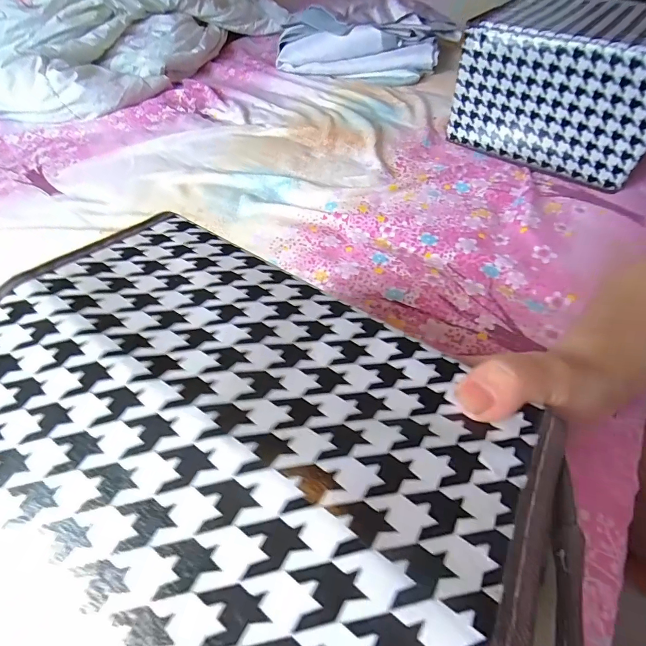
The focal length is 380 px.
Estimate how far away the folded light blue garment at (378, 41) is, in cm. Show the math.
Endpoints: (291, 17), (458, 35)
Real size ≈ 36.4 cm
Size in the image = sqrt((458 - 291)^2 + (35 - 17)^2) = 168 px
Distance = focal length * real size / size in the image = 380 * 36.4 / 168 = 82.3 cm
